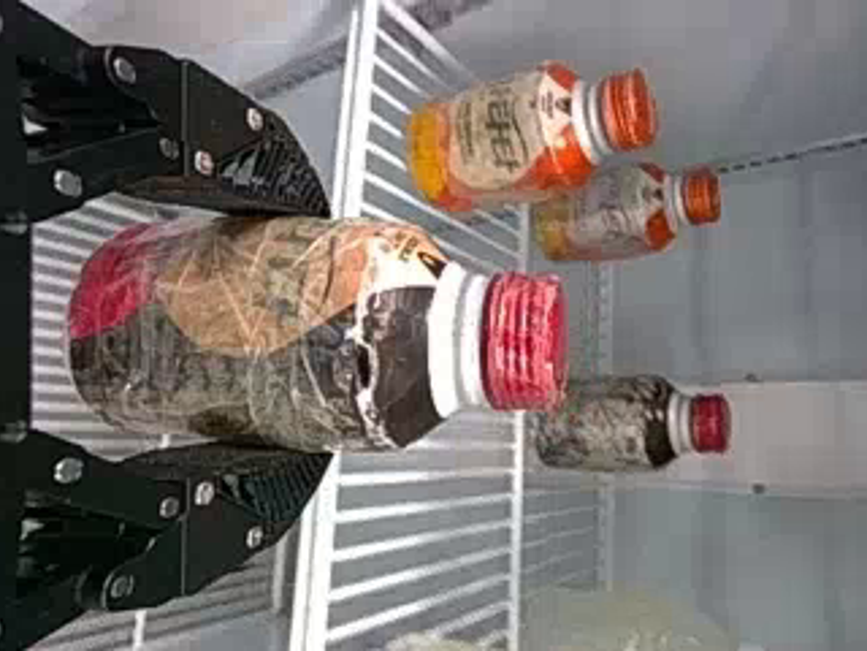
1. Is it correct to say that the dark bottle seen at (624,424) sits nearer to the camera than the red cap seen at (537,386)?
no
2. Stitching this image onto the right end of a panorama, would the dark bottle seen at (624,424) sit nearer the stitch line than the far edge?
no
